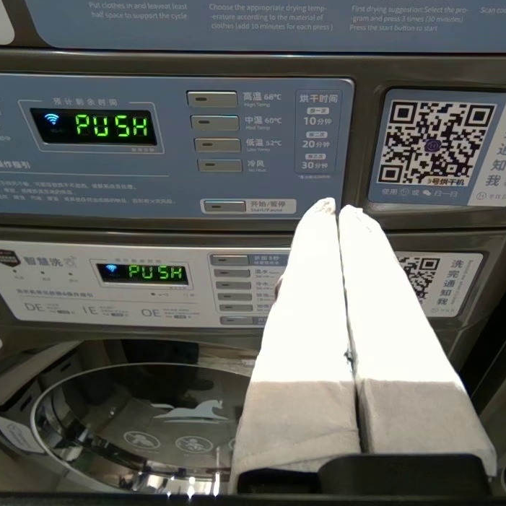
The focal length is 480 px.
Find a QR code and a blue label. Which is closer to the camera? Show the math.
QR code: pixel (435, 129), depth ≈ 28.3 cm
Blue label: pixel (461, 19), depth ≈ 23.1 cm
Comparison: 23.1 < 28.3
Closer: blue label
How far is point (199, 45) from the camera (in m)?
0.237
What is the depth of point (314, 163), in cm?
29.1
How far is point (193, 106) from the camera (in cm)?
26.1
